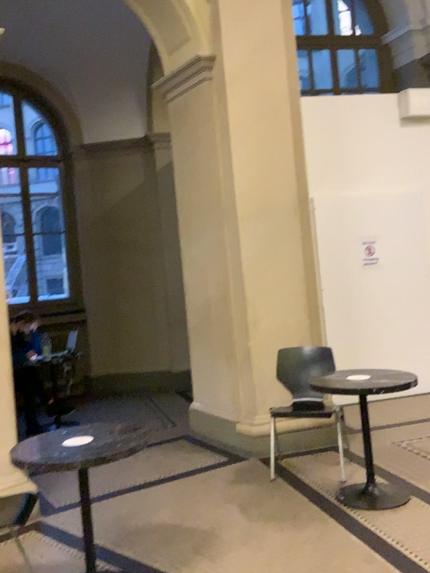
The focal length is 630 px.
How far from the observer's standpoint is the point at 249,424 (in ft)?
16.0

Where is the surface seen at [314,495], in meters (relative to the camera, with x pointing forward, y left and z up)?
(3.93, -0.60, -1.26)

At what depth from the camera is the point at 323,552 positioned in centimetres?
322

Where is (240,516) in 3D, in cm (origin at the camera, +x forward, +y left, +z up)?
(371, -14, -131)

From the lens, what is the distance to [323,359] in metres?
4.65

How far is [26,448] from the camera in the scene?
2.87 meters

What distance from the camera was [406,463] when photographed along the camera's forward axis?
173 inches

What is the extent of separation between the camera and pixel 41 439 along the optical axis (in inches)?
116

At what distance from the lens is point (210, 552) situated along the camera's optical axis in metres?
3.31

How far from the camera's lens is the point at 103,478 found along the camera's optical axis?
4.51 meters

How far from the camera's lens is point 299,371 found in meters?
4.62

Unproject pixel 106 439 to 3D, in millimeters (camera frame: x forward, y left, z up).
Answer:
(2902, 493, -692)
